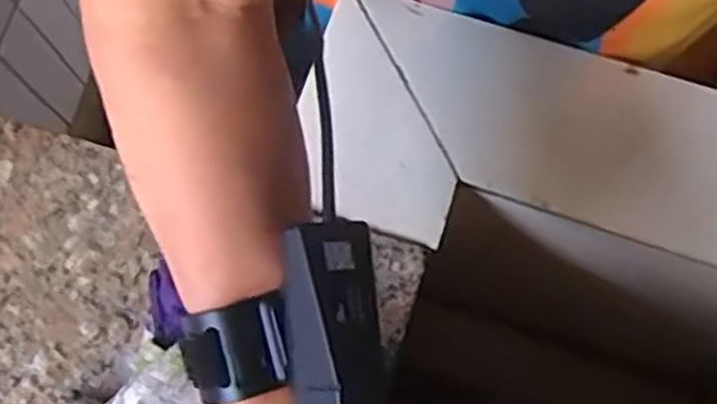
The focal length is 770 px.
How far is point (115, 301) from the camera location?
0.443m

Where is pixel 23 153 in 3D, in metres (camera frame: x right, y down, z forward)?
(-0.205, -0.031, 0.464)

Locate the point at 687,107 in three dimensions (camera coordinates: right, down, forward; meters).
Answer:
(0.201, -0.060, 0.481)

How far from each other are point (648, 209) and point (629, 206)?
1.1 cm

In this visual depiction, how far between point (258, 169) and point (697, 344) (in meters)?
0.972

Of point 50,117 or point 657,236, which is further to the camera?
point 50,117

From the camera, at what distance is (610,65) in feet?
1.572

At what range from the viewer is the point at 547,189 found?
46.1cm

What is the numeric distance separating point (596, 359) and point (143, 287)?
0.832 meters

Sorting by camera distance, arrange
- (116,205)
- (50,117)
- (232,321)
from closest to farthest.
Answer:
(232,321), (116,205), (50,117)

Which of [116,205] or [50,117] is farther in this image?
[50,117]

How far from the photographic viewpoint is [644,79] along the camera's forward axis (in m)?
0.481

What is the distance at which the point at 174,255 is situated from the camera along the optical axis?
0.307 meters

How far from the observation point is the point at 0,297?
17.40 inches

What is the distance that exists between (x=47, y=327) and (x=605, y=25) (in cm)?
35.2

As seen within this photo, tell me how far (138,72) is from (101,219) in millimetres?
199

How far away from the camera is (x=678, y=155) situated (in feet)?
1.560

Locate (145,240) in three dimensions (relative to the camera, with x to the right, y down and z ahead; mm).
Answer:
(-124, 21, 449)

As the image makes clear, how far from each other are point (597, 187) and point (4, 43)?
0.684m

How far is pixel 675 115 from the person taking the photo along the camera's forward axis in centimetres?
48.1

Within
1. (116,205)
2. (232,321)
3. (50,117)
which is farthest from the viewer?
(50,117)

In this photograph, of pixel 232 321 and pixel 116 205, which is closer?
pixel 232 321

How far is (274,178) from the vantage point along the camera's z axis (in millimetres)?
302
